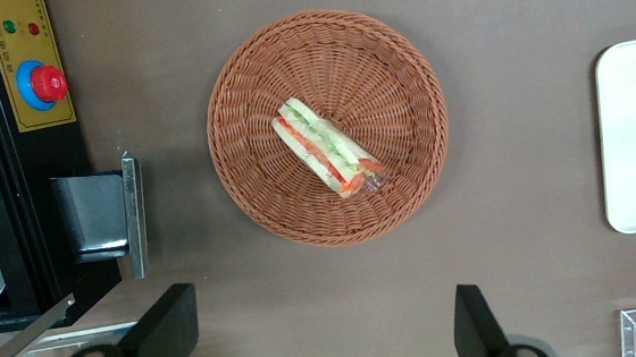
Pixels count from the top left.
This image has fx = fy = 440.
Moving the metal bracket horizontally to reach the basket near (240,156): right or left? Right
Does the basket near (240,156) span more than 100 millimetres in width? Yep
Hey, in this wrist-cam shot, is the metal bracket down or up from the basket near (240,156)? Down
